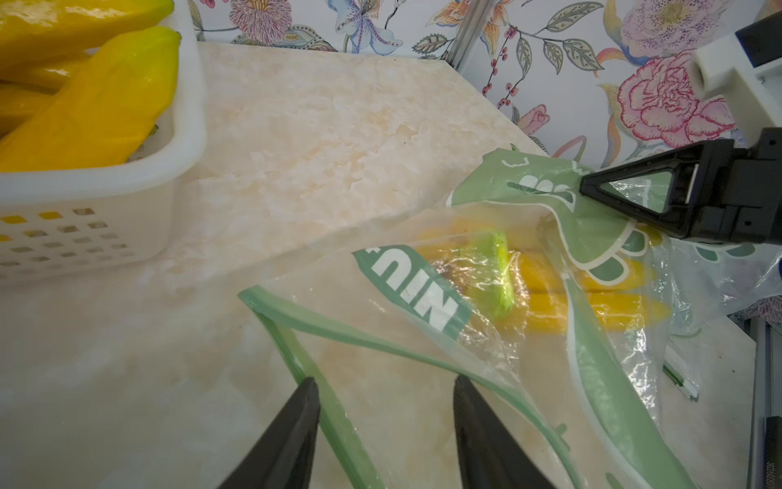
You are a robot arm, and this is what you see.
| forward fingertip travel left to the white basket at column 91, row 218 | 6 cm |
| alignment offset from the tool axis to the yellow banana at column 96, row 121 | 13 cm to the left and 8 cm up |
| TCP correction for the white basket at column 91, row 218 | 14 cm to the left and 4 cm up |
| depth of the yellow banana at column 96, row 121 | 12 cm |
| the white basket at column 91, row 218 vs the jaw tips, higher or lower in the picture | higher |
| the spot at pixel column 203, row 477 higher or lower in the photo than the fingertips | lower |
